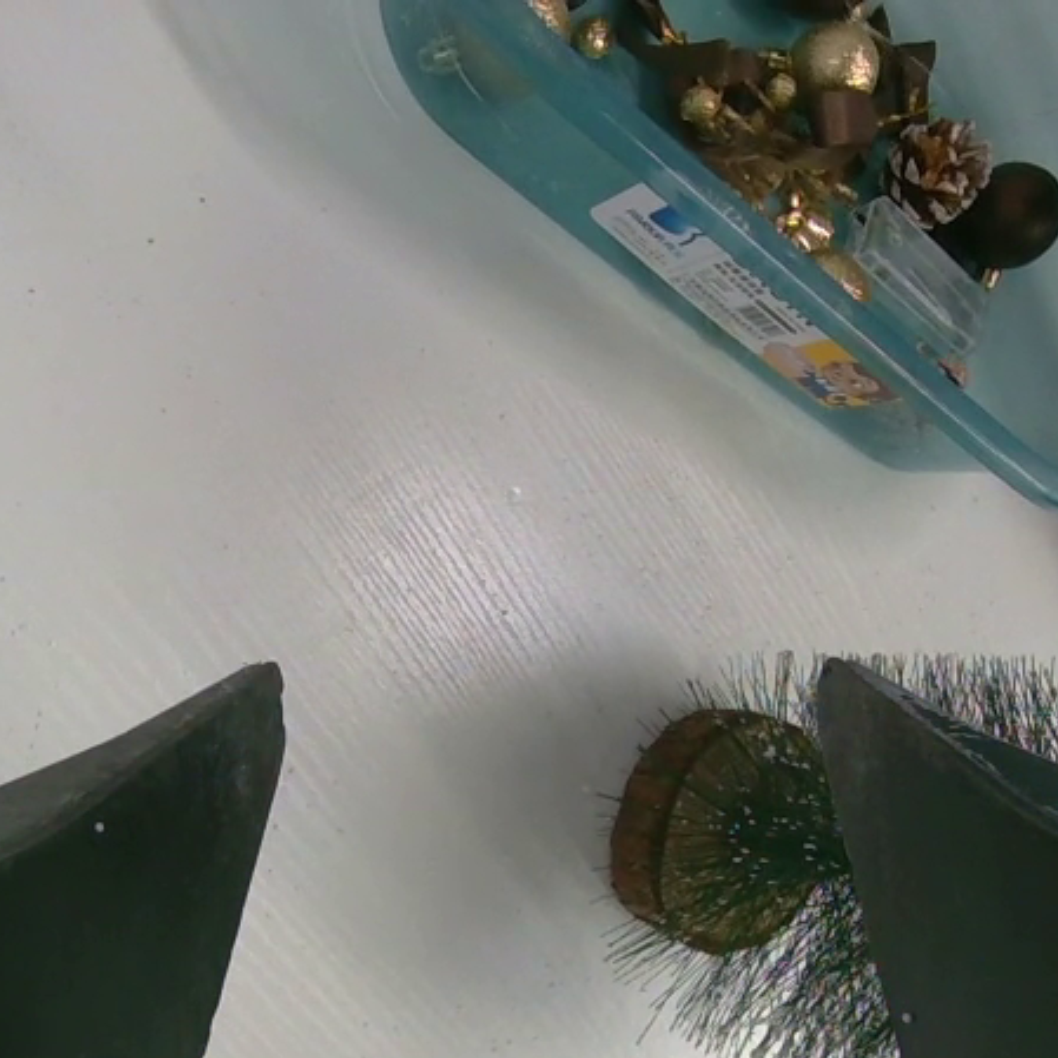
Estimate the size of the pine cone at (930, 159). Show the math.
Actual size ≈ 4.2 cm
Edges: (902, 134), (974, 200)
Size in the image = √((974 - 902)² + (200 - 134)²) = 98 px
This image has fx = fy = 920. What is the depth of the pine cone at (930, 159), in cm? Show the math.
Distance = focal length · actual size / size in the image = 920 · 4.2 / 98 = 39.4 cm
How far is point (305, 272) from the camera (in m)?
0.276
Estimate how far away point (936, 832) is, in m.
0.103
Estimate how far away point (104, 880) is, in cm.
9.0
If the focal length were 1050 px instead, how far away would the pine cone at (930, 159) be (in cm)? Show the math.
Distance = focal length · actual size / size in the image = 1050 · 4.2 / 98 = 45.0 cm
